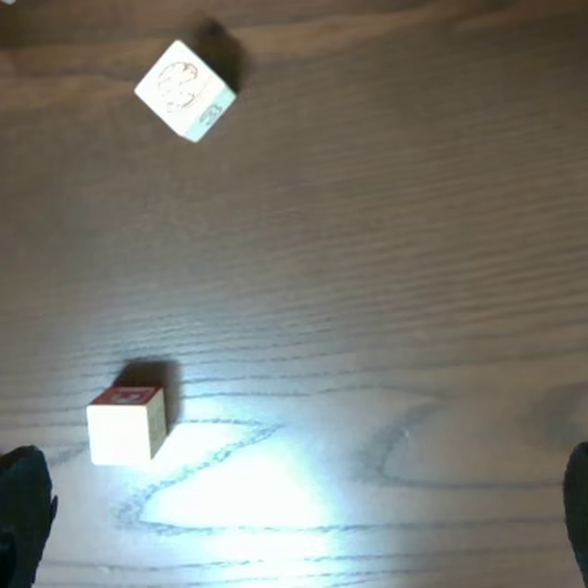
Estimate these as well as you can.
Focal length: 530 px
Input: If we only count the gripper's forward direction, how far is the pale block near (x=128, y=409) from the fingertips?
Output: about 13.6 centimetres
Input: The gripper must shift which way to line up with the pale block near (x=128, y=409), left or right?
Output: left
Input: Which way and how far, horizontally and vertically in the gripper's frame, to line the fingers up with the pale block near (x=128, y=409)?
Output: 8.3 centimetres left, then 8.6 centimetres down
